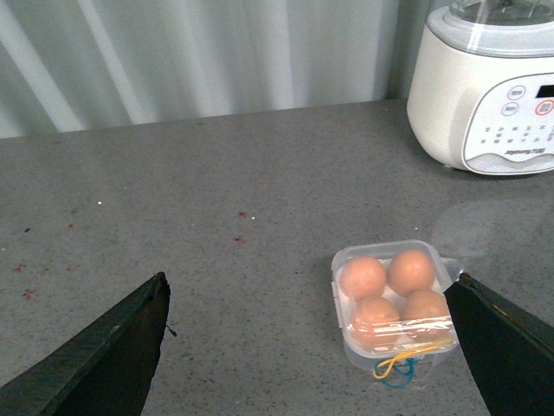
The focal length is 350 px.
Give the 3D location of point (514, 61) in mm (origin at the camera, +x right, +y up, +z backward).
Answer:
(254, 162, -364)

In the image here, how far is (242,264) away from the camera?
409 mm

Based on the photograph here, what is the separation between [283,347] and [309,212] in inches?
7.50

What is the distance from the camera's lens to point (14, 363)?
344mm

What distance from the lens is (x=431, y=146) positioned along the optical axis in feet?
1.584

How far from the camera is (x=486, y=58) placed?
37.5 cm

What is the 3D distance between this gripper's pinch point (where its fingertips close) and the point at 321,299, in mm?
273

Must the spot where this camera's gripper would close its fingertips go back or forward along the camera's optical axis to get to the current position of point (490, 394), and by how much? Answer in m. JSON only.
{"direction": "back", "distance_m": 0.018}

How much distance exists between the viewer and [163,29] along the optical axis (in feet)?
1.923

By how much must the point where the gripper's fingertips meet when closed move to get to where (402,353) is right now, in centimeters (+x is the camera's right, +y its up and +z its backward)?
(9.3, -9.2, -17.7)

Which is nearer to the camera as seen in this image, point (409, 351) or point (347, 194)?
point (409, 351)

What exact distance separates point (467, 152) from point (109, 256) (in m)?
0.473

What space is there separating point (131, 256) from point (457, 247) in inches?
15.61

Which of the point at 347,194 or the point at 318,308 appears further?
the point at 347,194

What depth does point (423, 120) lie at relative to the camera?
485 mm

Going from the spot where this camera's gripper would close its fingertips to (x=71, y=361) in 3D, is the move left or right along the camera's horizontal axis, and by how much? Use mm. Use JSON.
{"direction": "left", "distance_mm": 48}

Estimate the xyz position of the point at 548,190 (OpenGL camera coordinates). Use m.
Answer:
(0.358, 0.030, -0.451)

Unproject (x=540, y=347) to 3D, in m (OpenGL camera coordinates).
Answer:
(0.054, -0.027, -0.070)

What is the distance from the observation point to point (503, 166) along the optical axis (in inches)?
17.37

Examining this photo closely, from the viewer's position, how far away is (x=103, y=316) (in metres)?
0.078

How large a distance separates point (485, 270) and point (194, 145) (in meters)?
0.490

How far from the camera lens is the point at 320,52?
617 mm

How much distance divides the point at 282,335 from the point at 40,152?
60.9 centimetres

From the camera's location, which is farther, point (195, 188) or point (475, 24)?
point (195, 188)

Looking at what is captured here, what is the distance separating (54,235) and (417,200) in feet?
1.646

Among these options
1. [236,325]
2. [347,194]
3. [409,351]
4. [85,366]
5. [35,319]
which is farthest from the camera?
[347,194]

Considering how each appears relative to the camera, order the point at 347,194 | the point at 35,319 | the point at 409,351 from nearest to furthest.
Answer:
the point at 409,351 → the point at 35,319 → the point at 347,194
